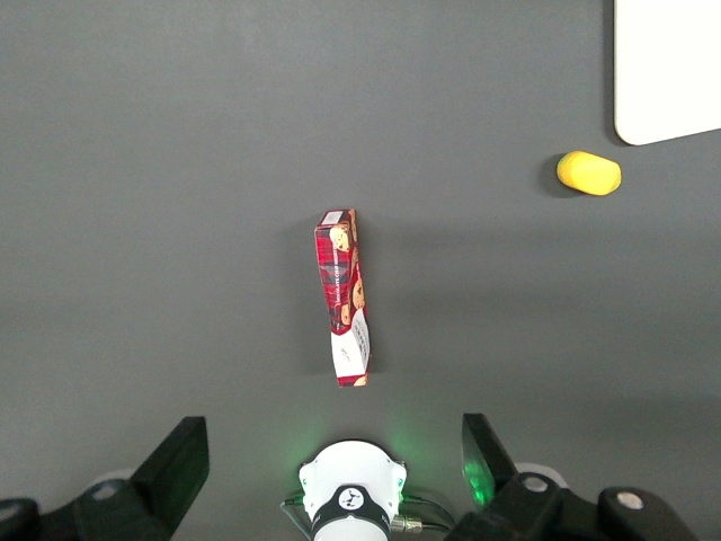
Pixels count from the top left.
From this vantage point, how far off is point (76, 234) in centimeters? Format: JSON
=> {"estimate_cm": 62.6}
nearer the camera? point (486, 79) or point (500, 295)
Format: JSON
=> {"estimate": "point (486, 79)"}
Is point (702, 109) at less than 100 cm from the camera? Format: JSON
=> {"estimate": true}
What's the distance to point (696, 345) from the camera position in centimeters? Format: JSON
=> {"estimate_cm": 67.6}
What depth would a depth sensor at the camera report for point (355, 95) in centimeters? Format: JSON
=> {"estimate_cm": 55.8}
